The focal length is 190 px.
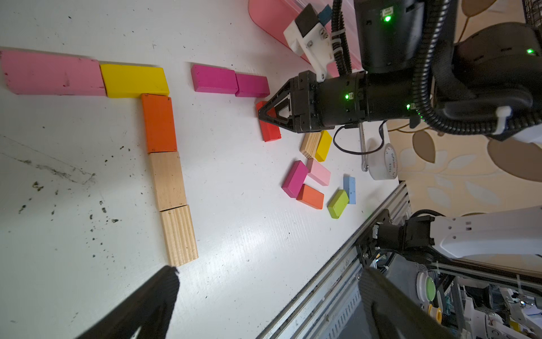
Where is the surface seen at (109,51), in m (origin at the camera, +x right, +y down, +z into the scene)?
(-0.171, -0.117, 0.201)

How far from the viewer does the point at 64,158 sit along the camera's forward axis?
0.566 feet

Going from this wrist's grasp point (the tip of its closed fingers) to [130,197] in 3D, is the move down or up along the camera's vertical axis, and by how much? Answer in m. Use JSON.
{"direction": "up", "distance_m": 0.022}

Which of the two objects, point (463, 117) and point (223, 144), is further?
point (223, 144)

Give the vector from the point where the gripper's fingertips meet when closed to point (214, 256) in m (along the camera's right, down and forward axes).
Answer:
(-0.072, 0.057, 0.151)

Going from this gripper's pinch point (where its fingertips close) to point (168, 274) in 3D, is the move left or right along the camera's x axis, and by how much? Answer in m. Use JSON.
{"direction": "left", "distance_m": 0.047}

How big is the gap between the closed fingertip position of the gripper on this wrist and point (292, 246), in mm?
248

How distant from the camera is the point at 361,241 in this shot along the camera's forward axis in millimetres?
444

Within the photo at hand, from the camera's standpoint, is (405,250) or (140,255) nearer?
(140,255)

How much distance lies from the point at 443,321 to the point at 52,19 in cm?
138.4

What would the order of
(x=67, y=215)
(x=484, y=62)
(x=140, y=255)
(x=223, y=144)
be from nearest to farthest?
(x=484, y=62) < (x=67, y=215) < (x=140, y=255) < (x=223, y=144)

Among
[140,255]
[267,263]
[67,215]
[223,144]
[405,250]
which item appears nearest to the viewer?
[67,215]

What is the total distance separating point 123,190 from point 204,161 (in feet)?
0.295

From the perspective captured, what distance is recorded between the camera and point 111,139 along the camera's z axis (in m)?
0.194

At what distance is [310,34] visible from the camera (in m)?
0.254

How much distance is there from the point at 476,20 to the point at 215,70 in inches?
27.40

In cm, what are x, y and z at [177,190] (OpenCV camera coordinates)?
(-10.4, 2.3, 21.4)

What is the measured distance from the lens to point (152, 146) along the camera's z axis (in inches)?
8.03

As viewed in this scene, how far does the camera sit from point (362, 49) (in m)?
0.195

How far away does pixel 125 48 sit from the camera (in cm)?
21.0

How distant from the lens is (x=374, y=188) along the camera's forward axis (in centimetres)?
53.8

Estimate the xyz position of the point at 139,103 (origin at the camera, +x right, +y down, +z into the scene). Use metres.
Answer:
(-0.146, -0.069, 0.212)

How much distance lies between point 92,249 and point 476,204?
2.925ft

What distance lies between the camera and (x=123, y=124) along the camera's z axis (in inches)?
7.96

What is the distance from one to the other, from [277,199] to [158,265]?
18.3cm

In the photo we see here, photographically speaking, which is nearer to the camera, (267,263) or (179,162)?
(179,162)

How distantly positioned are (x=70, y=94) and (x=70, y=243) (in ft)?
0.424
